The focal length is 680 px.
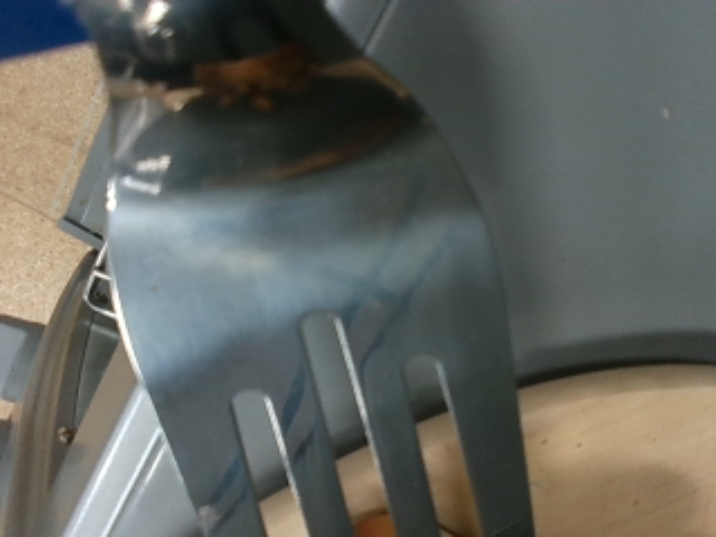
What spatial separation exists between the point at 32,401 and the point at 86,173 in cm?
11.9

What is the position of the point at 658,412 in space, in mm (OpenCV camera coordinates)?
(55, 28, 130)

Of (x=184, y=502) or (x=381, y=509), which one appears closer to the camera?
(x=381, y=509)

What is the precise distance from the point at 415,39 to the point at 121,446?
10.4 cm

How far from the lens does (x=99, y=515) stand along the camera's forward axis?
156mm

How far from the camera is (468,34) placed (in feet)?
0.382

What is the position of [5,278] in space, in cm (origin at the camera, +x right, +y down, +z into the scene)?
(-20.6, 0.7, 39.2)

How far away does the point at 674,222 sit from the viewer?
0.133 meters

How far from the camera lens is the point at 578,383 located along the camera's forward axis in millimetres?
131

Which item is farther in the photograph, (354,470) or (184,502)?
(184,502)

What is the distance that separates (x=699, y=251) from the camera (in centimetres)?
13.6

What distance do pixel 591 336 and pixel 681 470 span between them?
3.1 centimetres

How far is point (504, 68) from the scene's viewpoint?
0.119 meters

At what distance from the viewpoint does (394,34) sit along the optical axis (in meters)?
0.116

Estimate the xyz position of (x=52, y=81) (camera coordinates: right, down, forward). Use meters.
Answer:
(-0.160, -0.093, 0.349)

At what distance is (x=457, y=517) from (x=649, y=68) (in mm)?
91

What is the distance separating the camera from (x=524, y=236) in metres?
0.132

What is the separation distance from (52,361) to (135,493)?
0.099 metres

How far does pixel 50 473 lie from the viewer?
18.9 centimetres
